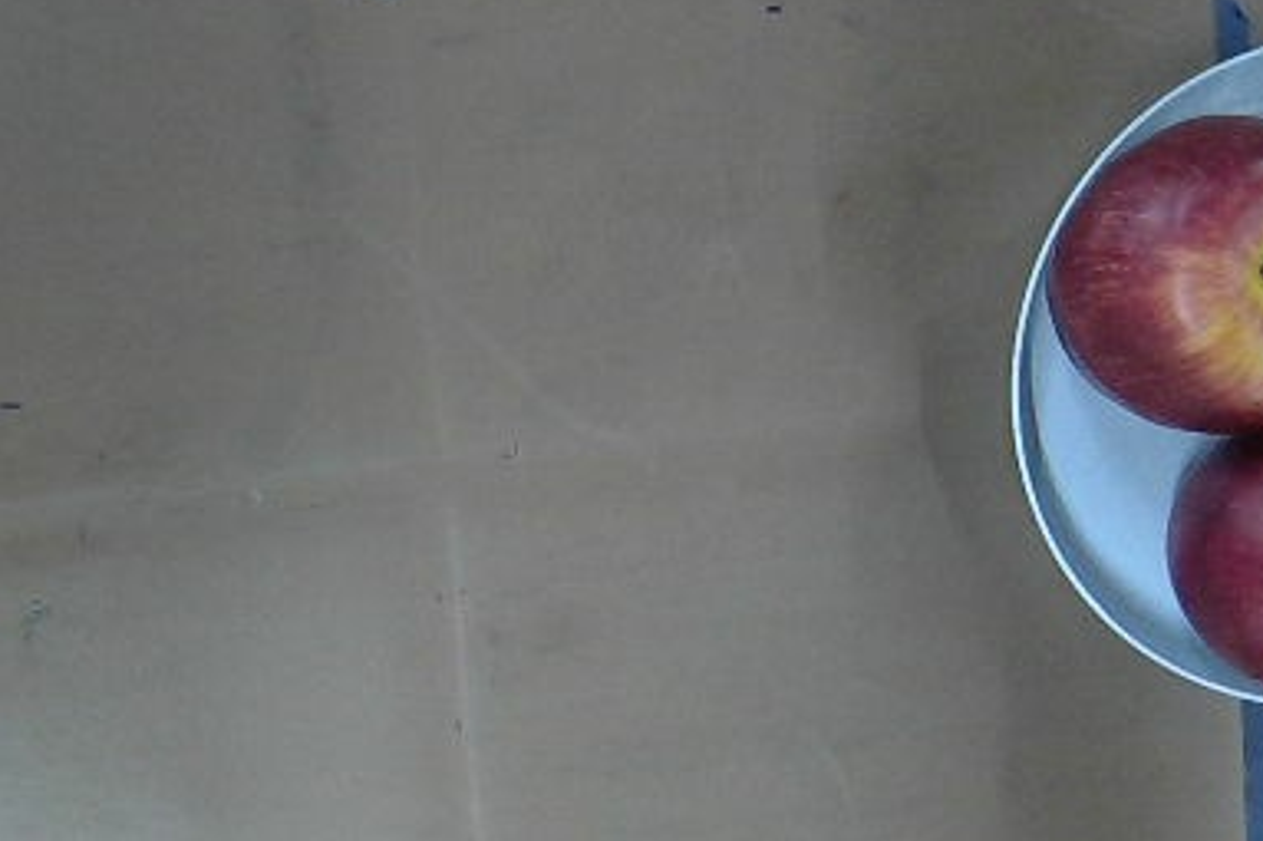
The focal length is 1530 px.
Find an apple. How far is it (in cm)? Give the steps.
Location: (1225, 272)
Opposite edges: (1188, 426), (1260, 121)
Apparent span = √((1260 − 1188)² + (426 − 121)²) = 313 px
Physical span ≈ 7.5 cm
Depth = focal length × physical span / apparent span = 1530 × 7.5 / 313 = 36.7 cm
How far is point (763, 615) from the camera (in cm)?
44.5
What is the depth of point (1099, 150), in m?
0.430
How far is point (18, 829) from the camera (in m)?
0.449
